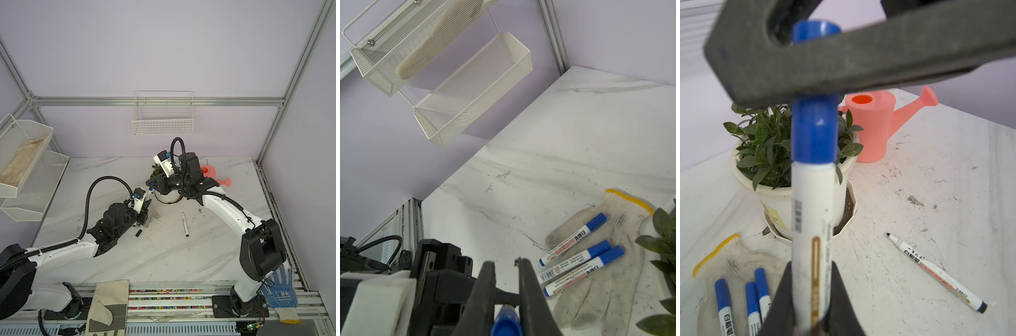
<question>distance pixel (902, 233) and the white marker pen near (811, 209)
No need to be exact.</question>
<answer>Roughly 29 cm.</answer>
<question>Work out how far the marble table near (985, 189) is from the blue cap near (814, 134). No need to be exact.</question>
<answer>approx 42 cm</answer>
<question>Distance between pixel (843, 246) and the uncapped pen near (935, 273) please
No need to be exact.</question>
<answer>Estimated: 12 cm.</answer>
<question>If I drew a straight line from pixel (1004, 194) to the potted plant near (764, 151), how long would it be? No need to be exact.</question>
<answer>The distance is about 41 cm.</answer>
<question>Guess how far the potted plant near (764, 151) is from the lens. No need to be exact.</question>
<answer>Its depth is about 18 cm.</answer>
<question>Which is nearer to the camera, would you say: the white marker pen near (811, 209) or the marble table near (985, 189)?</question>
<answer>The white marker pen, by the look of it.</answer>
